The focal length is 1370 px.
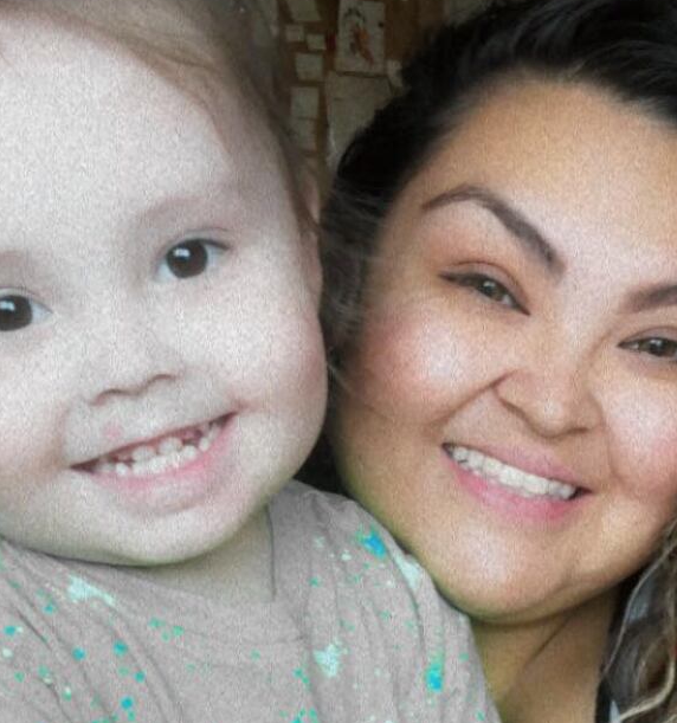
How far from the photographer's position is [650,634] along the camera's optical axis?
1135 millimetres

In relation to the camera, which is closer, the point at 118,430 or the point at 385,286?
the point at 118,430

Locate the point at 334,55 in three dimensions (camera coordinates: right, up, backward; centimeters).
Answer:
(-1, 78, -348)

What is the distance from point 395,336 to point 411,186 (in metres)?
0.16

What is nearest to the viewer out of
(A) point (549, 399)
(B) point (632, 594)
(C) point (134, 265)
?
(C) point (134, 265)

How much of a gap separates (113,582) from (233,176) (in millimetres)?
241

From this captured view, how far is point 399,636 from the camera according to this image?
92cm

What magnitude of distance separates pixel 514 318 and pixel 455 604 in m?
0.22

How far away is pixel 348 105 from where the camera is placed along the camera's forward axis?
3.03m

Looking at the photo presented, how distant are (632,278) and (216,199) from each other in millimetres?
387

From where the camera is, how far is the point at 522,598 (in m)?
1.05

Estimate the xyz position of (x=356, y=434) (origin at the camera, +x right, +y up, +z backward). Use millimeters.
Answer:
(15, -58, -1091)

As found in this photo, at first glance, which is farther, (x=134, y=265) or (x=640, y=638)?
(x=640, y=638)

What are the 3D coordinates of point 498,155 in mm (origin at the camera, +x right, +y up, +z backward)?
(128, 164, -1089)

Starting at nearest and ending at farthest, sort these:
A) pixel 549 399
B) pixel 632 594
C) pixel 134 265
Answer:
pixel 134 265 → pixel 549 399 → pixel 632 594

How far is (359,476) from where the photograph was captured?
1.08m

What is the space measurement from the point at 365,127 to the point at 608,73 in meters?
0.35

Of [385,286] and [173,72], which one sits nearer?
[173,72]

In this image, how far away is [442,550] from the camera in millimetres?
1015

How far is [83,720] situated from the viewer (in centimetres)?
75

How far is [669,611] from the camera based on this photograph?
3.64 feet

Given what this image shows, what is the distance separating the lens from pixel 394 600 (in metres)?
0.94

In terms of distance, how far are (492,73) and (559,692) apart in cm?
54
